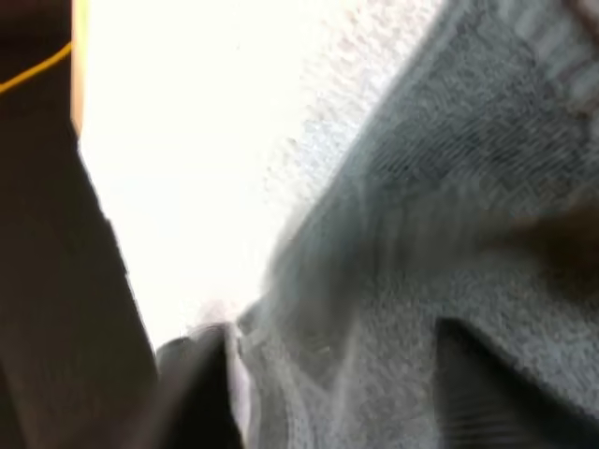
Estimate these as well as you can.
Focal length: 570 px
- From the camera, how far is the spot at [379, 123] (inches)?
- 7.6 inches
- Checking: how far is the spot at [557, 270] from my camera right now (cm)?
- 14.8 centimetres
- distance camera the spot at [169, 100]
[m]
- 0.365 metres
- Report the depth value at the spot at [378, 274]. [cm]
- 21.4 centimetres
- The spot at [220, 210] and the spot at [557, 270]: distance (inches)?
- 9.0 inches
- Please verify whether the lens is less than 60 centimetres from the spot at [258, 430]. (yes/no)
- Yes
